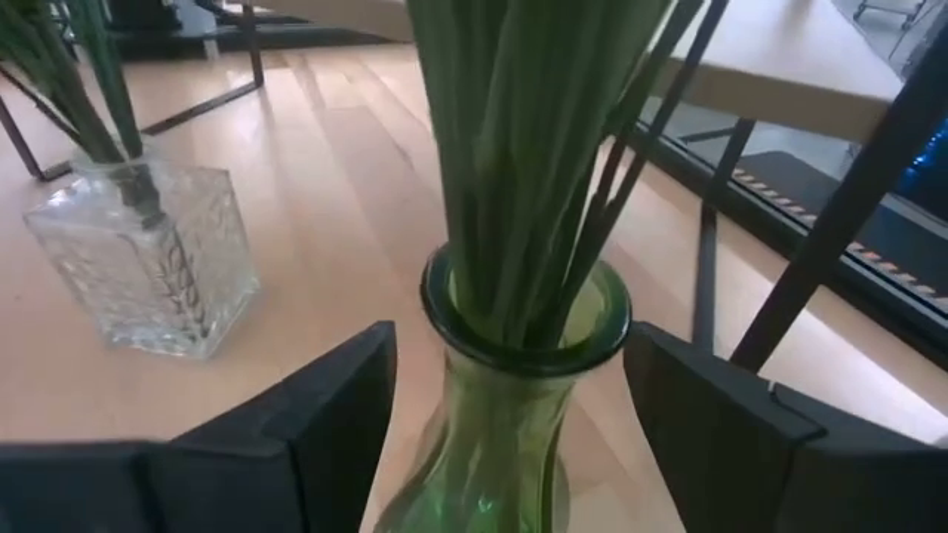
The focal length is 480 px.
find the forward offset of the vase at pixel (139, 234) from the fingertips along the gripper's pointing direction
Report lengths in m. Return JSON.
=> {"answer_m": 0.067}
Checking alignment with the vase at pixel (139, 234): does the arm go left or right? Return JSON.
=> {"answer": "left"}
